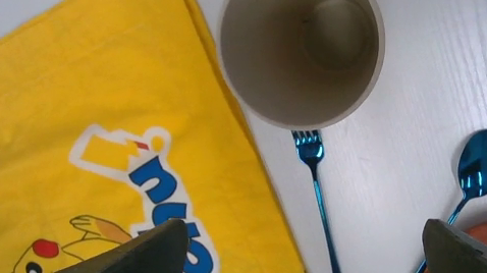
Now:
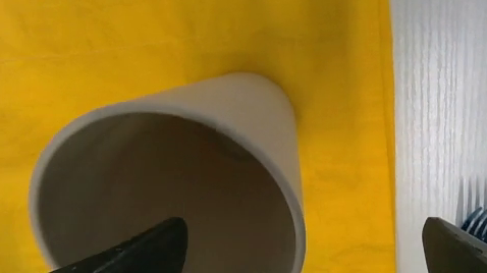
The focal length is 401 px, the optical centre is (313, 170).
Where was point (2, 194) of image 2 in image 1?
[29, 176]
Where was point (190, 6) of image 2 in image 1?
[87, 31]
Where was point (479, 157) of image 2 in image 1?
hidden
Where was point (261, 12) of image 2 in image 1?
[124, 23]
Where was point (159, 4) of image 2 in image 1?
[72, 35]
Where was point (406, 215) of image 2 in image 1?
[256, 135]
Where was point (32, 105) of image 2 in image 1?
[29, 115]
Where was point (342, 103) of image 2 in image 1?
[186, 65]
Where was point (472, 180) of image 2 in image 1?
hidden
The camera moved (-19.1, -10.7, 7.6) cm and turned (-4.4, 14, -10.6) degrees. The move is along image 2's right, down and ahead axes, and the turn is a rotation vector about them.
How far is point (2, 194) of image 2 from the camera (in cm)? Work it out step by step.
Same point in image 1: (29, 176)
Lens distortion: too large to triangulate
Estimated depth ≈ 26.8 cm
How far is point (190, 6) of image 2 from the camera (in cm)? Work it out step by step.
Same point in image 1: (87, 31)
Lens distortion: small
Without the rotation = (87, 31) rotated by (4.4, -14, 10.6) degrees = (-36, -95)
Parallax in x = -36 − 190 = -226 px
Pixels from centre = -36 − 313 = -349 px
Depth = (focal length × move right − pixels from centre × move ahead) ÷ parallax = (401 × (-19.1) − (-349) × 7.6) ÷ (-226) = (-7659.1 − (-2652.4)) ÷ (-226) = -5006.7 ÷ (-226) = 22.2 cm
